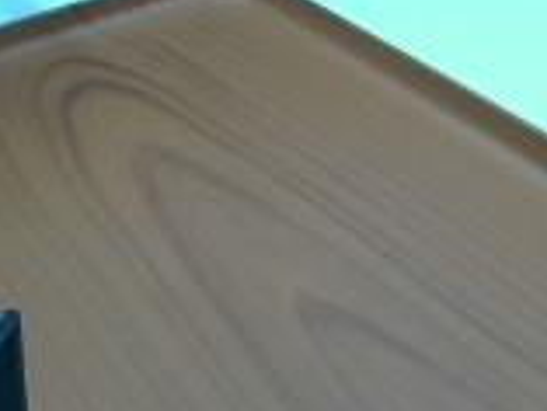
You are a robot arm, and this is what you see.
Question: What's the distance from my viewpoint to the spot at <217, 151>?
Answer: 310 mm

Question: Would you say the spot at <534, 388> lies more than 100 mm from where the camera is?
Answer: Yep

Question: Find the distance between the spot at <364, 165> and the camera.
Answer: 298 mm

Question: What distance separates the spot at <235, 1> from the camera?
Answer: 418 mm

